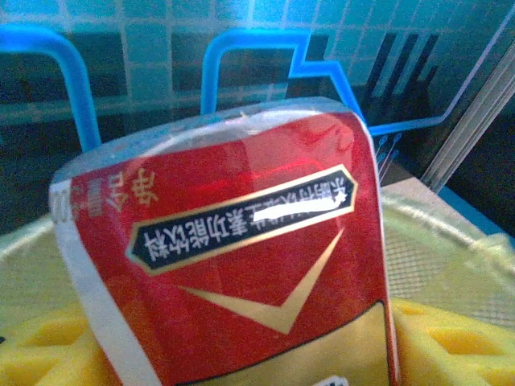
1. What left/right and up/down correction puts the red-labelled plastic bottle located at [234, 266] dead ahead of the jaws (cm)? Reply in plain English.
Adjust 0.5 centimeters left and 3.6 centimeters up.
2. Depth estimate for the red-labelled plastic bottle located at [234, 266], please. Report lengths in cm. Reply in plain English.
The depth is 5.6 centimeters.
